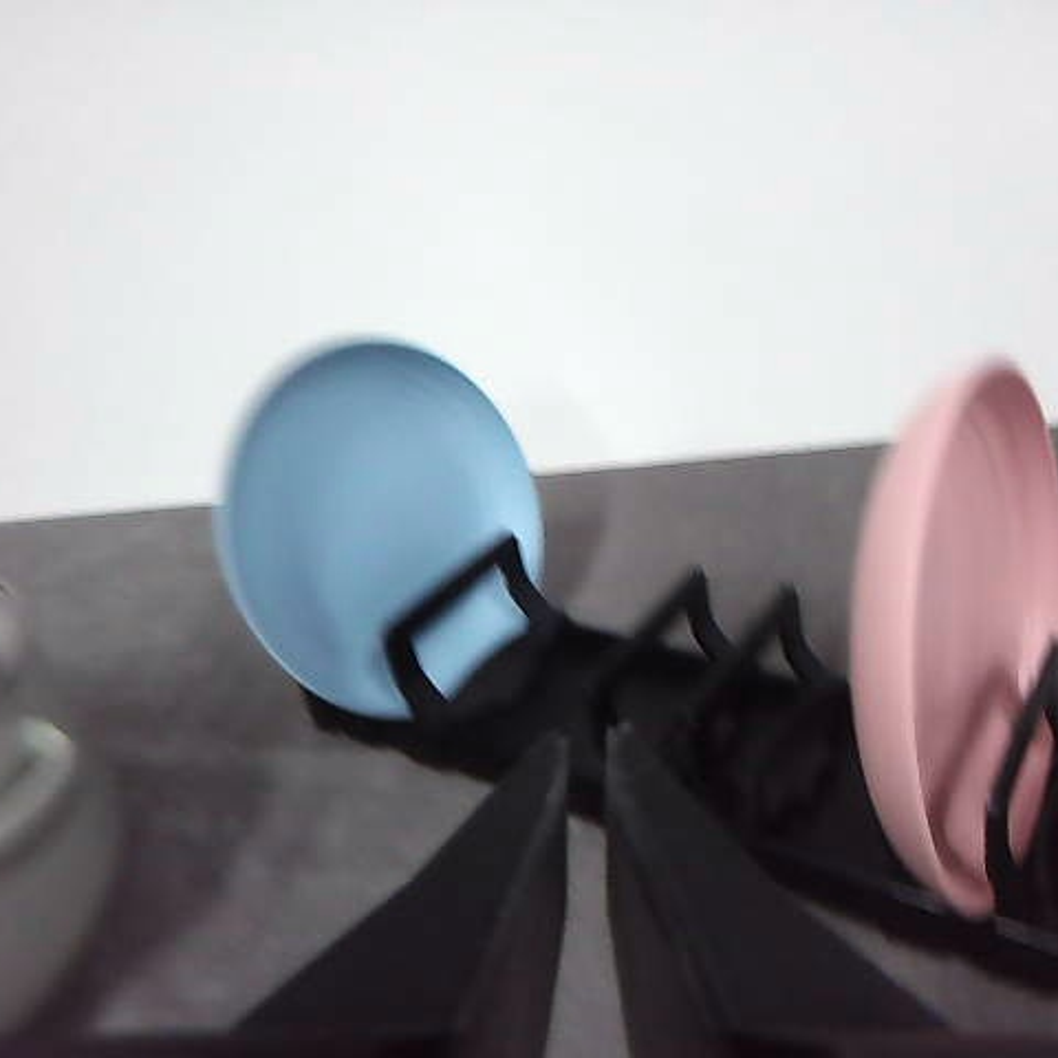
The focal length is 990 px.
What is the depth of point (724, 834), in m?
0.086
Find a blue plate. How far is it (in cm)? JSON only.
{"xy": [375, 474], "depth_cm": 53.9}
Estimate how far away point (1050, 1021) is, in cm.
34.2
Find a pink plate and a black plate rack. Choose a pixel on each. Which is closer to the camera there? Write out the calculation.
Pink plate: at (957, 578), depth ≈ 41.2 cm
Black plate rack: at (752, 732), depth ≈ 47.7 cm
Depths: 41.2 < 47.7
Closer to the camera: pink plate
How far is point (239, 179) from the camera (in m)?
0.719
